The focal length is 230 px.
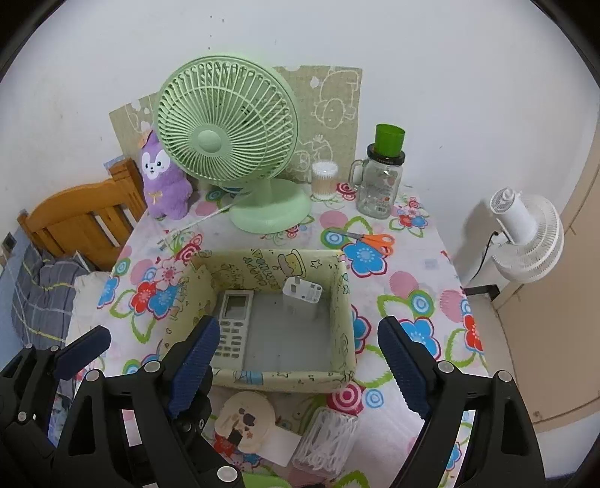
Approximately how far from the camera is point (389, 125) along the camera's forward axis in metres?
0.339

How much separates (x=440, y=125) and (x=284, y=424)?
2.171 feet

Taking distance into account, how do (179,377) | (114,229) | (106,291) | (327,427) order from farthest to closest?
(114,229), (106,291), (327,427), (179,377)

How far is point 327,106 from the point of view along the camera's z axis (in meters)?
0.407

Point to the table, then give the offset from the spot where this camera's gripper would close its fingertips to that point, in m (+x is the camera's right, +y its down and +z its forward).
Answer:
[420, 289], offset (0.203, 0.018, 0.217)

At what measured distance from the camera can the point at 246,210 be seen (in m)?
0.457

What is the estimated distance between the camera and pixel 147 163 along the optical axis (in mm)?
403

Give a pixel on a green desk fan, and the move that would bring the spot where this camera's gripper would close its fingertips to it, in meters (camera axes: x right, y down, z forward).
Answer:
(229, 139), offset (-0.087, -0.182, 0.123)

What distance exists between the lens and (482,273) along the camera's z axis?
940 mm

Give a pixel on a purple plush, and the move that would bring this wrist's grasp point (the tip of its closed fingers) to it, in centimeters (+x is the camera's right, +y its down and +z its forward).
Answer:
(163, 180), offset (-29.2, -20.1, 29.0)

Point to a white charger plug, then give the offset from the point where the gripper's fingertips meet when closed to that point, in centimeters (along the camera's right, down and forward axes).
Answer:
(302, 291), offset (0.4, 0.6, 15.3)

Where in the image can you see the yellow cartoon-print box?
(339, 300)

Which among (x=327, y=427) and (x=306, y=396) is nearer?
(x=327, y=427)

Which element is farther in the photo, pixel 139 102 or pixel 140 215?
pixel 140 215

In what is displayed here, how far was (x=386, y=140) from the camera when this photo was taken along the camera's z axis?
0.334 m

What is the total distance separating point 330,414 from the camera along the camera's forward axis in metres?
0.227

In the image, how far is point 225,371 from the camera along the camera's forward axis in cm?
18.8

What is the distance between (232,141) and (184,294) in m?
0.196

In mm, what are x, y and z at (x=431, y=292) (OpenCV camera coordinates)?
(223, 59, 340)

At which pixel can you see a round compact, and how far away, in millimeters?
(246, 420), 217 millimeters

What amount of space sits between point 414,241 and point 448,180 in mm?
296

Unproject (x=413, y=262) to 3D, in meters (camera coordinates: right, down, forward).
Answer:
(0.207, 0.010, 0.381)

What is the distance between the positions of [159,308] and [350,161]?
0.509 metres
